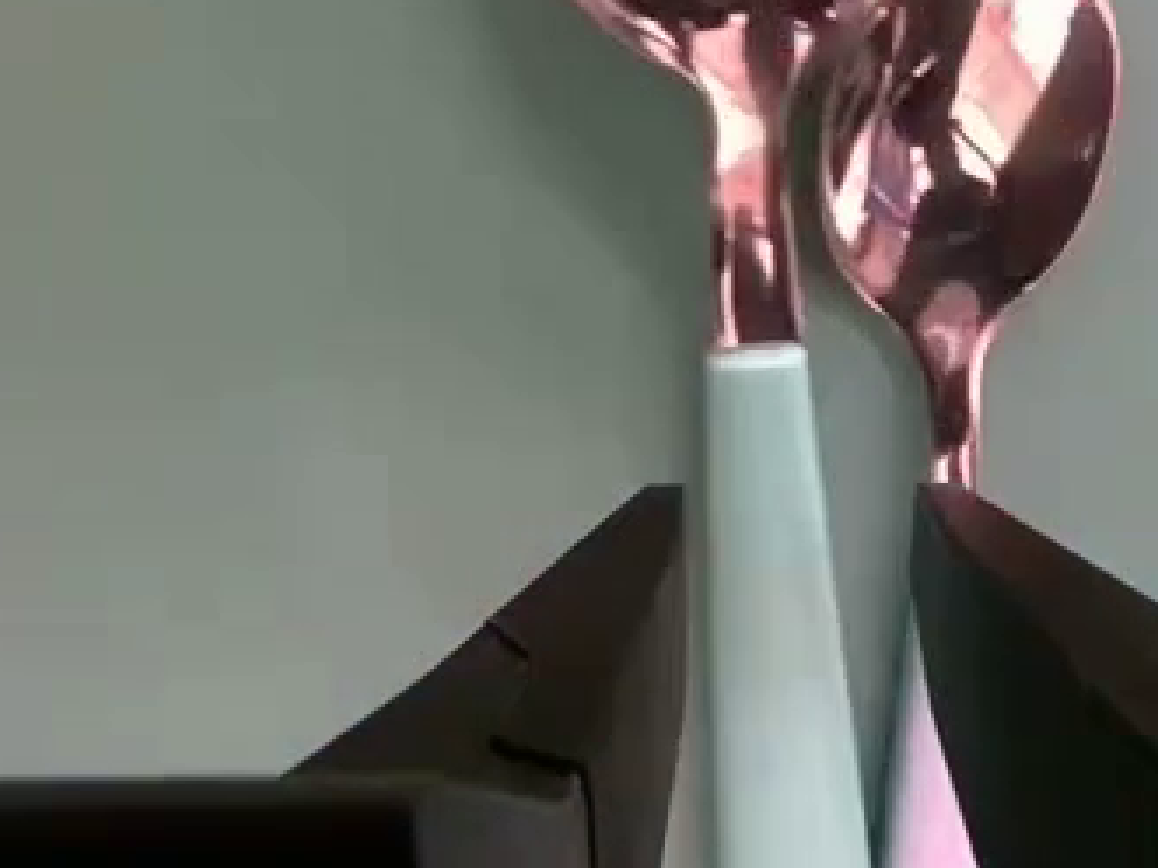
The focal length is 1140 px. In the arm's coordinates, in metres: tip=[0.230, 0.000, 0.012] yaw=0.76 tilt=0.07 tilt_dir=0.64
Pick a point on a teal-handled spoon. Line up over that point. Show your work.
Teal-handled spoon: at (760, 432)
Where the gripper would land: (791, 418)
Error right in the picture ≈ -0.003 m
Error up in the picture ≈ -0.002 m
Picture right, in the arm's axes = (cos(yaw), sin(yaw)) = (cos(0.76), sin(0.76)) = (0.725, 0.689)
Picture up, in the arm's axes = (-sin(yaw), cos(yaw)) = (-0.689, 0.725)
Move = error right * picture right + error up * picture up = -0.003 * (0.725, 0.689) + (-0.002) * (-0.689, 0.725) = (-0.001, -0.004) m
Goal = tip + move = (0.230, 0.000) + (-0.001, -0.004) = (0.229, -0.004) m
Distance to move = sqrt((-0.001)^2 + (-0.004)^2) = 0.004 m
Lined up already (within 0.02 m)? 0.004 < 0.02, so yes
